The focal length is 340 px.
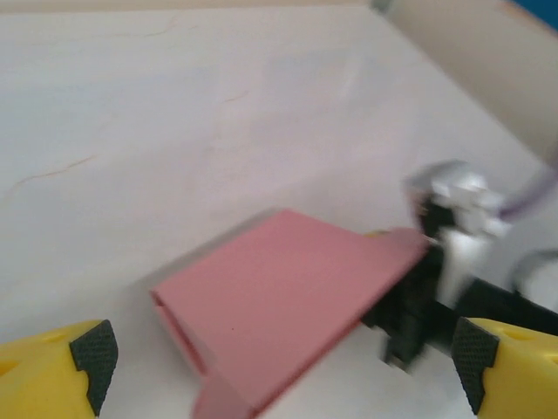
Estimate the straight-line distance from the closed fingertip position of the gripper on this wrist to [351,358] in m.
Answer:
0.241

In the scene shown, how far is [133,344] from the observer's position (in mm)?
269

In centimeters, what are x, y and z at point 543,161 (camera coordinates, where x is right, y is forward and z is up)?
(48.1, 61.8, 8.7)

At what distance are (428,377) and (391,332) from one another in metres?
0.126

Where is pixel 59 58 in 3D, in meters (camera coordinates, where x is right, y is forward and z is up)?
(-0.279, 0.430, 0.190)

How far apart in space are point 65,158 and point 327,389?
1.105 feet

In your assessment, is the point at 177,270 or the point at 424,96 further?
the point at 424,96

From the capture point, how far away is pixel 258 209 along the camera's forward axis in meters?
0.372

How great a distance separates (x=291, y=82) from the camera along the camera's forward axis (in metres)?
0.520

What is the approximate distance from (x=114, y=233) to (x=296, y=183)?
0.202 m

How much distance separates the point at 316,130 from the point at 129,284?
0.305 m

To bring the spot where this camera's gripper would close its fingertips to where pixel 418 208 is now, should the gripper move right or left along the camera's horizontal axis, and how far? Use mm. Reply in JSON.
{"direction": "right", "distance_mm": 81}

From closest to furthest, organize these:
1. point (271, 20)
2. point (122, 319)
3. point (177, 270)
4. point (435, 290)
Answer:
point (435, 290) < point (122, 319) < point (177, 270) < point (271, 20)

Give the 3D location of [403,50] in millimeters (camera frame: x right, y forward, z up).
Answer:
(244, 672, 313)

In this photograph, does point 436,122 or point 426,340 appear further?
point 436,122

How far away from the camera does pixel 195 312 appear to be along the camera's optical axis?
23.5 cm

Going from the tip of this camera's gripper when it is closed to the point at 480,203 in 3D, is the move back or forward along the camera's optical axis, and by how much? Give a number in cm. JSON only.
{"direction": "forward", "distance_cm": 9.4}

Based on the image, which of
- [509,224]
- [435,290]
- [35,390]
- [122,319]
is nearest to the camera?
[35,390]

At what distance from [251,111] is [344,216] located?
0.190m

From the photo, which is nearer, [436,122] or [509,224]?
[509,224]

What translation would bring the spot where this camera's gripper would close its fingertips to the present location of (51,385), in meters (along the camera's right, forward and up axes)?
(-0.048, -0.024, -0.001)

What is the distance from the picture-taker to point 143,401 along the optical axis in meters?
0.249

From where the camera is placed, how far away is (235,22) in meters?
0.580

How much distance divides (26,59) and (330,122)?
1.292ft

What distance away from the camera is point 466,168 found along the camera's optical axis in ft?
0.670

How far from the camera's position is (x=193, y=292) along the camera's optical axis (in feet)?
0.830

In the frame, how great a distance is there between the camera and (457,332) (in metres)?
0.092
